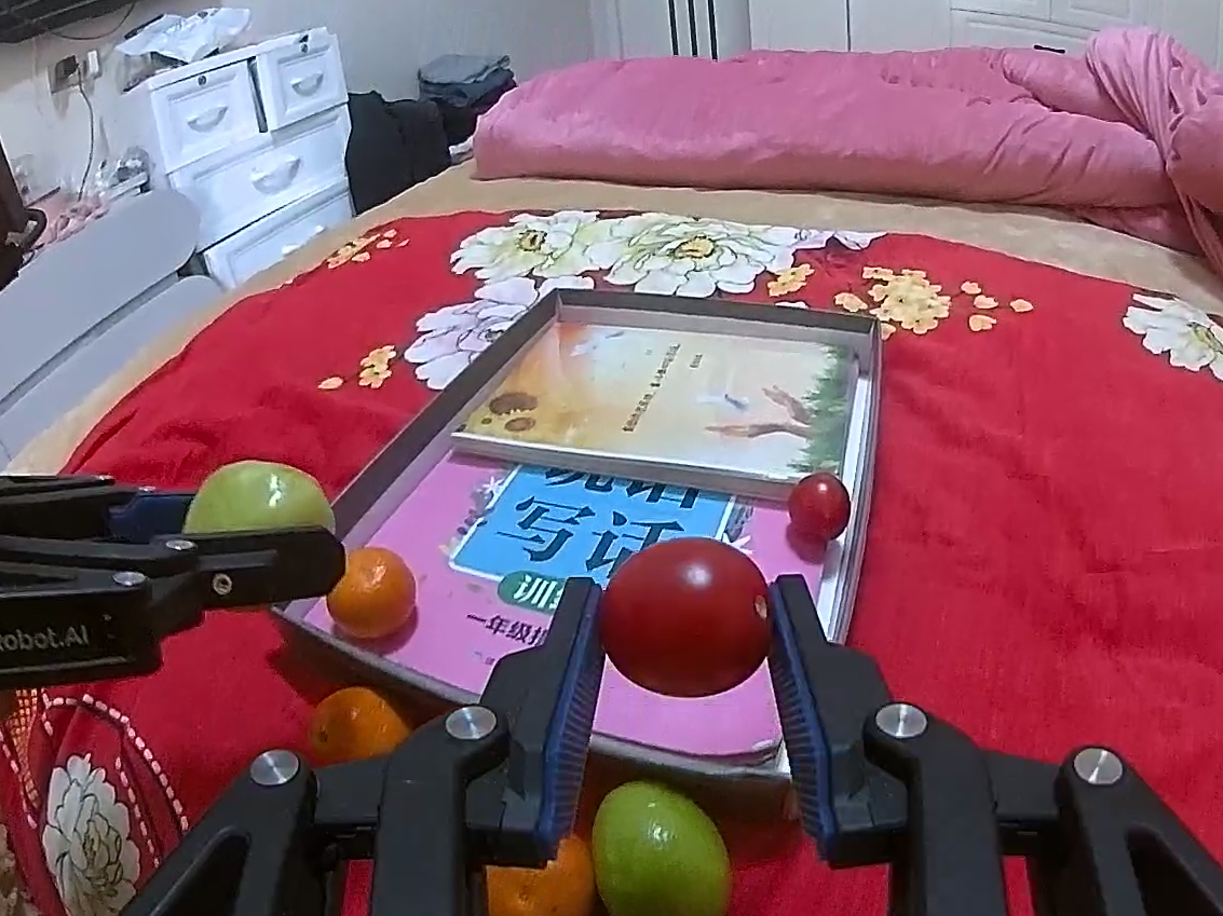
How wide is the round glossy red tomato at pixel 687,606, for grasping purposes?
Answer: It's about 29 mm across.
Need depth of the red floral blanket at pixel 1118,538 from the camera.
Answer: Roughly 259 mm from the viewpoint.
Depth estimate for the round glossy red tomato at pixel 687,606, please.
Answer: 104 mm or so.
